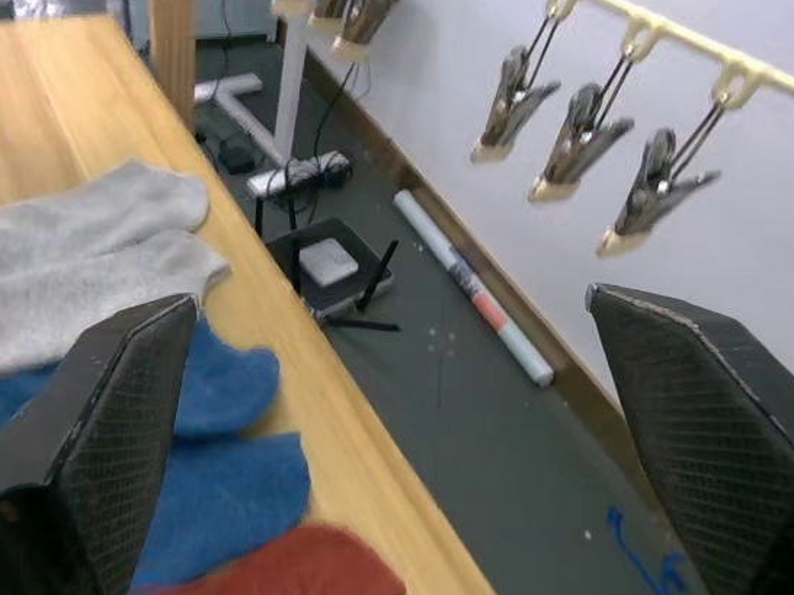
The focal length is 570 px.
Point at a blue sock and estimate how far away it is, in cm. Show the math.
Position in the image: (234, 495)
Opposite edges: (216, 440), (222, 562)
Size in pixels = sqrt((222 - 216)**2 + (562 - 440)**2) = 122 px
Real size ~ 6.1 cm
Depth = focal length * real size / size in pixels = 570 * 6.1 / 122 = 28.5 cm
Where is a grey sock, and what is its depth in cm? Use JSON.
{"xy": [15, 322], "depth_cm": 34.1}
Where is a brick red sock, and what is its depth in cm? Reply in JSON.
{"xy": [314, 560], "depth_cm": 28.0}
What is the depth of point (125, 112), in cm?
53.5
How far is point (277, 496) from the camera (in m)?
0.298
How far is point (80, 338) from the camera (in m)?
0.080
